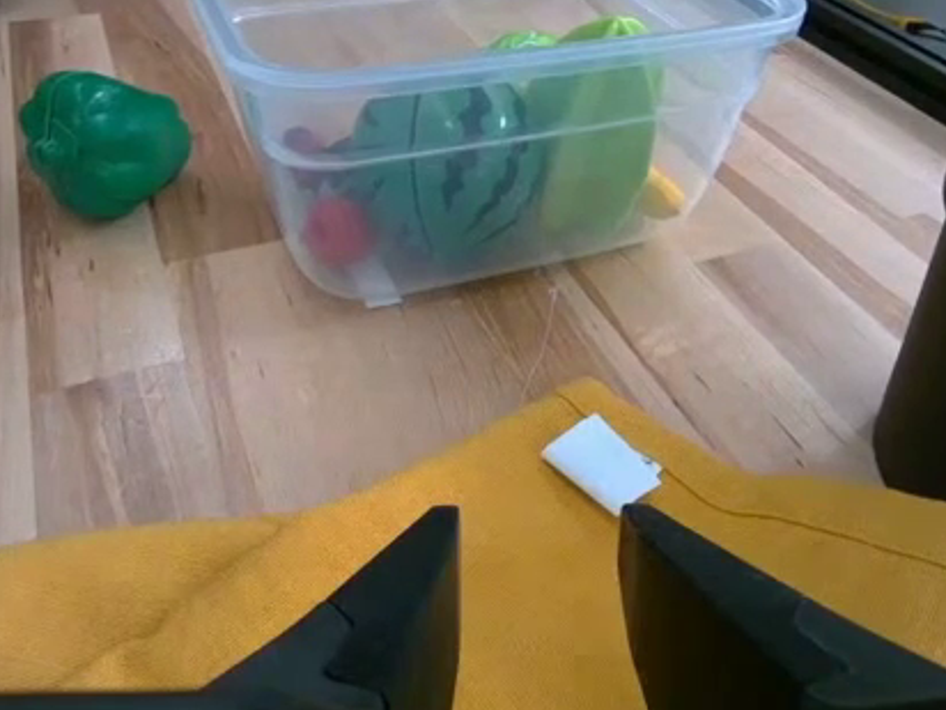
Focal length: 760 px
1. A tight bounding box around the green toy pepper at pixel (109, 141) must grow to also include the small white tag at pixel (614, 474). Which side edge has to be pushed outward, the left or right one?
Right.
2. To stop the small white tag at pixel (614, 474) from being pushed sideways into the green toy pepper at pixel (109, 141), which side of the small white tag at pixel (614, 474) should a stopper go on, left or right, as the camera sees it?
Left.
